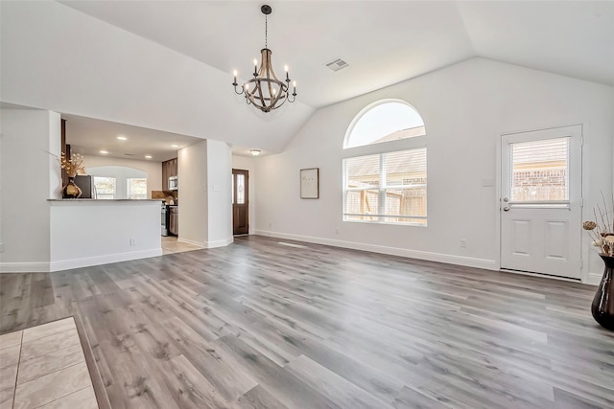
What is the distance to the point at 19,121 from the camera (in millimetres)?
3764

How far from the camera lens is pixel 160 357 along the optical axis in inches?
69.2

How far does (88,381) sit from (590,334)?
11.9ft

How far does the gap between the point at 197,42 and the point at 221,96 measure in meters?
1.29

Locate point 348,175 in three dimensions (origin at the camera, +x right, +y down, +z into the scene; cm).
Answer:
(95, -66, 581)

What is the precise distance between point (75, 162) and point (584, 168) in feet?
24.0

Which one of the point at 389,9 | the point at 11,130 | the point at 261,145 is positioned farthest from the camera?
the point at 261,145

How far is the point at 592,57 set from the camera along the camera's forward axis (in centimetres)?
267

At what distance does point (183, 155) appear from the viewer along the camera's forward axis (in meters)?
6.55

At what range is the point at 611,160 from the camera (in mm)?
3100

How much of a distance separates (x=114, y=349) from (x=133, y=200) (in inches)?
137

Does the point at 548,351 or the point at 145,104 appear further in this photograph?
the point at 145,104

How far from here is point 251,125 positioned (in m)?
5.93

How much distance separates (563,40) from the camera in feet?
8.58

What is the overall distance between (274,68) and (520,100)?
12.2 ft

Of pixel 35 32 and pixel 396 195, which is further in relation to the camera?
pixel 396 195

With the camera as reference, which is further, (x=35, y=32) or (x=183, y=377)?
(x=35, y=32)

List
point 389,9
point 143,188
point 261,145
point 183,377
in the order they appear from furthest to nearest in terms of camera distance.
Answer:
point 143,188 → point 261,145 → point 389,9 → point 183,377

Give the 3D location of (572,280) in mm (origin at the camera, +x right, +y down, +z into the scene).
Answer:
(3494, 998, 3359)

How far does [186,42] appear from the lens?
3590mm

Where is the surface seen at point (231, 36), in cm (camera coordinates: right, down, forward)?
(-102, -228, 346)

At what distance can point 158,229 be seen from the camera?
16.4ft

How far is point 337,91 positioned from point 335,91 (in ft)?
0.13
